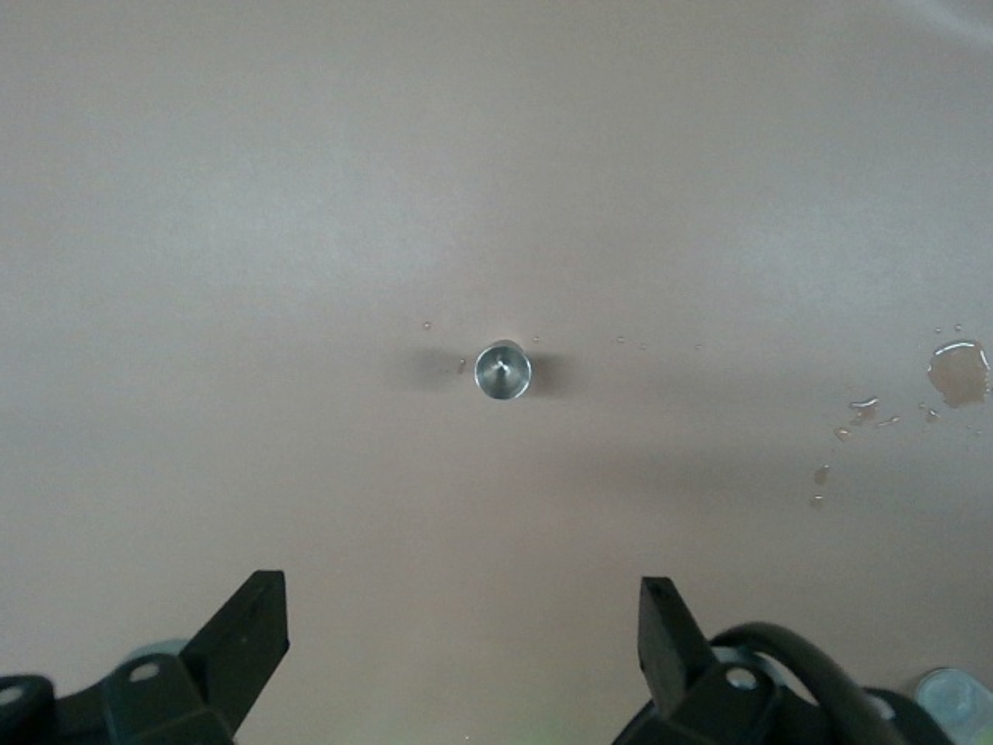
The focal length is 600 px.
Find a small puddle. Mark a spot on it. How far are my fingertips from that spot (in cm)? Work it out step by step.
Where the fingertips would meet: at (463, 606), depth ≈ 16.4 cm
Small puddle: at (958, 374), depth ≈ 62.6 cm
Forward = object depth - fingertip depth = 62.6 - 16.4 = 46.2 cm
Right of the fingertips ≈ 49.1 cm
Down from the fingertips ≈ -6.7 cm
Total distance = sqrt(forward^2 + right^2 + down^2) = sqrt(46.2^2 + 49.1^2 + (-6.7)^2) = 67.8 cm
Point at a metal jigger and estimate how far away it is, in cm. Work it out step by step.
Location: (505, 370)
Edge pixels: (486, 348), (519, 397)
Size in the image = sqrt((519 - 486)^2 + (397 - 348)^2) = 59 px
True size ≈ 5.2 cm
Depth = focal length * true size / size in the image = 600 * 5.2 / 59 = 52.9 cm
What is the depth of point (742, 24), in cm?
58.2
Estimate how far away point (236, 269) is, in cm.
62.4
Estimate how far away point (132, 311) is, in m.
0.632
